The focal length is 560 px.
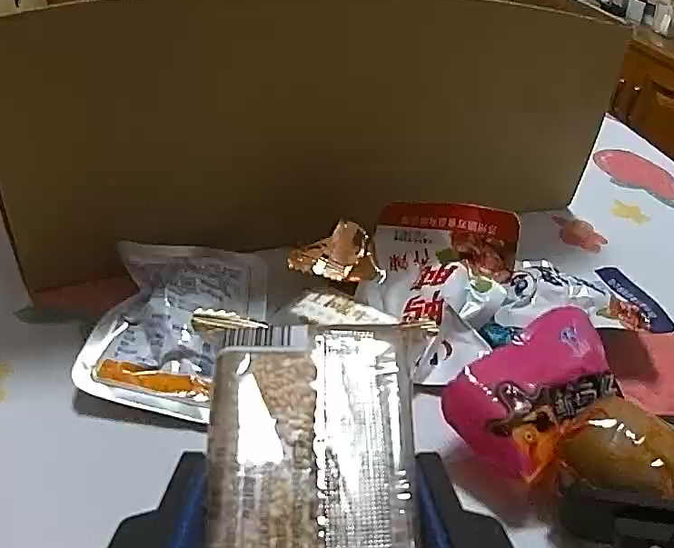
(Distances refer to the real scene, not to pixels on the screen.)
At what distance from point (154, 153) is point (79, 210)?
0.127 feet

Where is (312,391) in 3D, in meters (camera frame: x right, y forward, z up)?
(-0.005, 0.119, -0.025)

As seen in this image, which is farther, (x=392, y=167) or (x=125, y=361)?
(x=392, y=167)

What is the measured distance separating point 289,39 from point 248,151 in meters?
0.049

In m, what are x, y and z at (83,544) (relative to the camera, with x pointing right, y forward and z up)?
(-0.076, 0.141, -0.080)

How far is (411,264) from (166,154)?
114 millimetres

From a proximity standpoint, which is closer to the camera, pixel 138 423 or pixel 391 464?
pixel 391 464

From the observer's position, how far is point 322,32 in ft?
0.634

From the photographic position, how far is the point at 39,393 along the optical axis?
181 mm

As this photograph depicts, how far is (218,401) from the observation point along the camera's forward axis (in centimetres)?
11.6

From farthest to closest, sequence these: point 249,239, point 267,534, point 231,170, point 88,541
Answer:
point 249,239 → point 231,170 → point 88,541 → point 267,534

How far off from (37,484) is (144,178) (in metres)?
0.121

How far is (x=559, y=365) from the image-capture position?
0.182 meters

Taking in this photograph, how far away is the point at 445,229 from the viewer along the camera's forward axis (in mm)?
245

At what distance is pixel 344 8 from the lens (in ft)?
0.622

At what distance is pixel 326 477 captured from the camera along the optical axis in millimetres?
105

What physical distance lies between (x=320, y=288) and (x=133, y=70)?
0.108 metres

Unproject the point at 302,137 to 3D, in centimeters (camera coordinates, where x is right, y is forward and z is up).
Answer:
(-1.4, 22.3, 5.6)

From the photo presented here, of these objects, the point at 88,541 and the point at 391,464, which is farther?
the point at 88,541

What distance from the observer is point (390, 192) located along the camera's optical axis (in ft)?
0.861

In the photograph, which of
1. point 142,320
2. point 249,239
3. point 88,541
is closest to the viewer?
point 88,541

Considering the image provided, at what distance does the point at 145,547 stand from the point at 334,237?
0.159m

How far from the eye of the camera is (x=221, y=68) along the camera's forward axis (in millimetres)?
189
